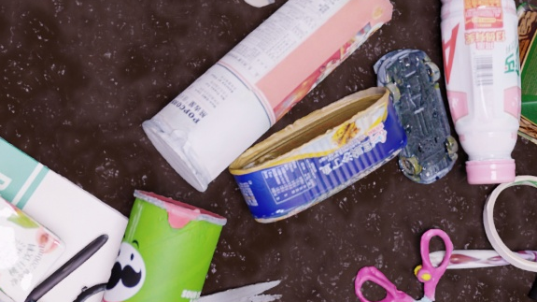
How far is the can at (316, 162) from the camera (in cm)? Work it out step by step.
Edges: (241, 194), (397, 113)
Physical span ≈ 14.4 cm
Span in the image = sqrt((397 - 241)^2 + (194 - 113)^2) = 176 px
Focal length ≈ 860 px
Depth = focal length * physical span / span in the image = 860 * 14.4 / 176 = 70.4 cm
